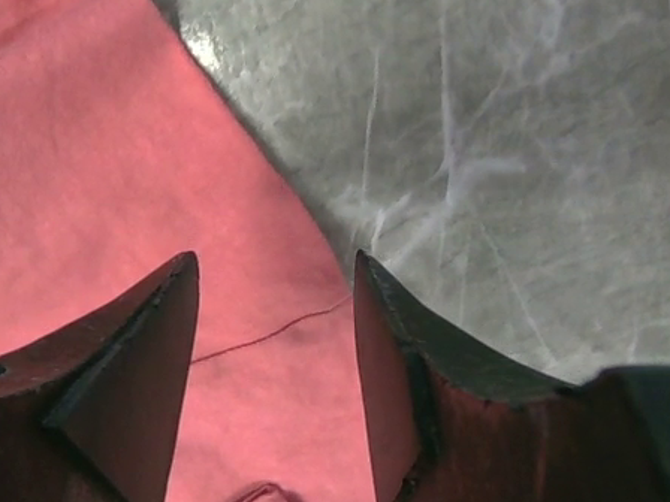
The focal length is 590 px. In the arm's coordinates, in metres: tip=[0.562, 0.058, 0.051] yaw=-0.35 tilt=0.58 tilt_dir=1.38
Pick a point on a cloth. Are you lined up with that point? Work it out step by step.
Cloth: pixel (62, 153)
Spot straight below the gripper: (289, 221)
Gap right in the image ≈ -0.066 m
Gap up in the image ≈ 0.022 m
Image right, in the arm's axes = (cos(yaw), sin(yaw)) = (cos(-0.35), sin(-0.35)) = (0.939, -0.343)
Image up, in the arm's axes = (-sin(yaw), cos(yaw)) = (0.343, 0.939)
Move = gap right · image right + gap up · image up = -0.066 · (0.939, -0.343) + 0.022 · (0.343, 0.939) = (-0.054, 0.043) m
Goal = tip + move = (0.562, 0.058) + (-0.054, 0.043) = (0.508, 0.101) m
Distance to move = √((-0.054)² + 0.043²) = 0.069 m
Lined up (within 0.02 m)? 0.069 ≥ 0.02, so no
